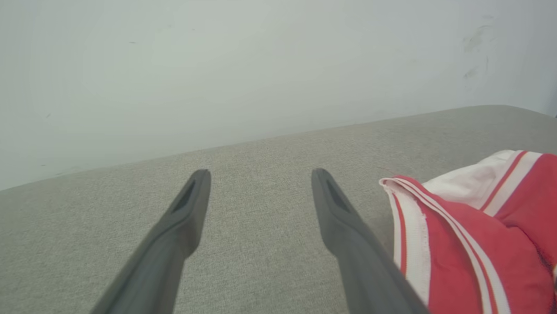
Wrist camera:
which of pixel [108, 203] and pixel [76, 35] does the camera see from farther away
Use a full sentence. Ranking pixel [108, 203] and pixel [76, 35] by depth, the farther comes out as pixel [76, 35].
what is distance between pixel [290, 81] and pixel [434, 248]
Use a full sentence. The Euclidean distance from pixel [290, 81] to pixel [434, 248] measures 491mm.
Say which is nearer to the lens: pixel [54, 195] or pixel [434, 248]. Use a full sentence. Checking pixel [54, 195] against pixel [434, 248], the one with less depth is pixel [434, 248].
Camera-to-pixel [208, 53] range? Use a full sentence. Looking through the camera, pixel [208, 53] is about 523mm away.
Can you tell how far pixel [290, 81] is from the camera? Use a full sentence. Pixel [290, 81] lies at roughly 597mm from the camera.
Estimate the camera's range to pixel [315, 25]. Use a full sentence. The depth of pixel [315, 25] is 556mm.
